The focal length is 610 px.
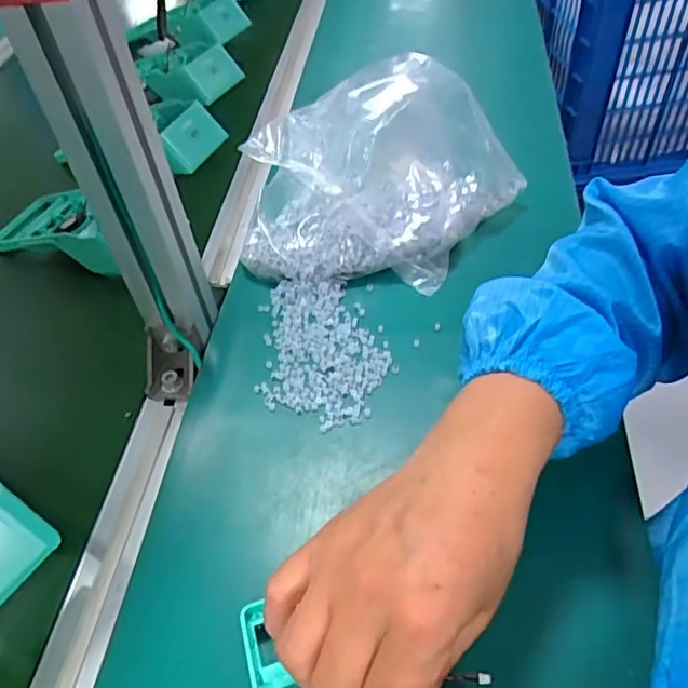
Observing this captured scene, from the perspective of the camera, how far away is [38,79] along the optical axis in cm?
31.6

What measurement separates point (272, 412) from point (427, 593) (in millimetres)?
222

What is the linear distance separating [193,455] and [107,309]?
6.83 inches

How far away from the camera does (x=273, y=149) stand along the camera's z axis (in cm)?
52.9

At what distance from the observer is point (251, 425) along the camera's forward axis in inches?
16.73

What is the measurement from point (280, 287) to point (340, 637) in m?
0.320

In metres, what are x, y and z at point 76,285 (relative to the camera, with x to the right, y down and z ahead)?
(-0.241, -0.052, 0.551)

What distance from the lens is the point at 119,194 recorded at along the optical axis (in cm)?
36.5

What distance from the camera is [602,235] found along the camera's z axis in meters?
0.346

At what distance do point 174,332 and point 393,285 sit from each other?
181mm

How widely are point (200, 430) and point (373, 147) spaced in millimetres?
269

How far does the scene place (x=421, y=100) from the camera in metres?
0.505

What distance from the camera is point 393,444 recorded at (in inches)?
15.84

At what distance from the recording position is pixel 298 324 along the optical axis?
483 mm

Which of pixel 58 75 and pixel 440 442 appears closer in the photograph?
pixel 440 442

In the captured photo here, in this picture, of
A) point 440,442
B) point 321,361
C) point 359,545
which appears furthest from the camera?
point 321,361

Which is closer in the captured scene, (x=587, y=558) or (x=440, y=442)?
(x=440, y=442)

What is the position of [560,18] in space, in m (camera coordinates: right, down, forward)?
(0.370, -0.556, 1.059)

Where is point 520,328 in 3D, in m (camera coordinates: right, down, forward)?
(0.089, -0.008, 0.310)

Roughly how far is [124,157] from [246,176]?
29.3 cm

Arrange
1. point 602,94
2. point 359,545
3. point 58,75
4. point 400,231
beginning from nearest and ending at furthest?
point 359,545 → point 58,75 → point 400,231 → point 602,94

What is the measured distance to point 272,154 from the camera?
52.9cm

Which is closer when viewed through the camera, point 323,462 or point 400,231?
point 323,462
